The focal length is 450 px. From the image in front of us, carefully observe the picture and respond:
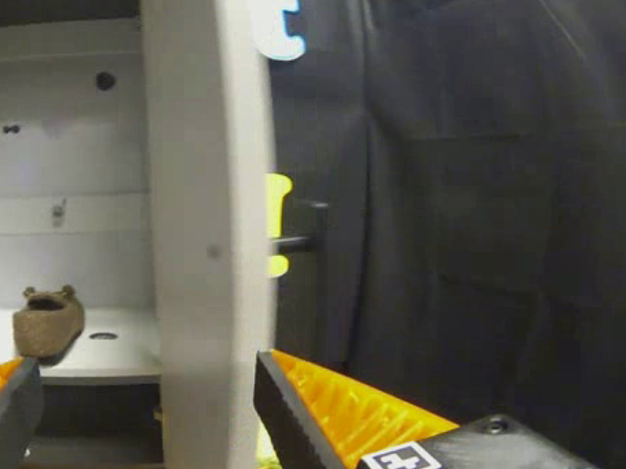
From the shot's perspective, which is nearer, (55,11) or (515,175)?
(55,11)

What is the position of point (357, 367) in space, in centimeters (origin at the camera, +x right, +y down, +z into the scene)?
(15.9, 46.0, 132.9)

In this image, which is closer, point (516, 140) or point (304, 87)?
point (516, 140)

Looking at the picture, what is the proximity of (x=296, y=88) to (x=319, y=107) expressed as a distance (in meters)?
0.086

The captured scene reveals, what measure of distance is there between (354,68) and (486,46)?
1.370ft

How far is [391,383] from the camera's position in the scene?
1236 mm

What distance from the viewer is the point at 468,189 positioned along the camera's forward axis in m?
1.032

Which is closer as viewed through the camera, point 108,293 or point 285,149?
point 108,293

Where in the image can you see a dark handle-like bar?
(303, 242)

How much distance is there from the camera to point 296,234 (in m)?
1.164

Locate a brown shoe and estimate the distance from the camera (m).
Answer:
(47,322), 0.504 m

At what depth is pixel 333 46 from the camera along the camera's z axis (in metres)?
1.154

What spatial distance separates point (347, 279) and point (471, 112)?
1.975 ft

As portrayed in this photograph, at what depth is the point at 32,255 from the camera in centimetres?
68.5

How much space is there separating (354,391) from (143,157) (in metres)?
0.712

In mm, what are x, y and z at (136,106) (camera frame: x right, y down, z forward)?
(-303, -259, 718)

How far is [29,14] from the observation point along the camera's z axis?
503mm

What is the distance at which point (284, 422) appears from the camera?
12.6 centimetres

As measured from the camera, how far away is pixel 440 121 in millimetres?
1066
